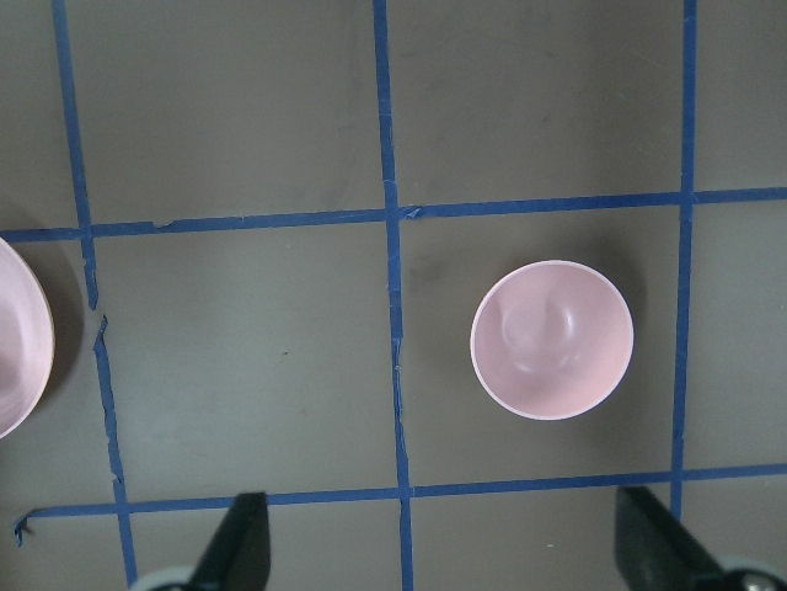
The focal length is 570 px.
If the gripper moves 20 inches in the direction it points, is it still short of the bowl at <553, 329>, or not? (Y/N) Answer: N
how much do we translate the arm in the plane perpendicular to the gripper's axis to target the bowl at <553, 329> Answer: 4.5 inches to the right, 0.0 inches up
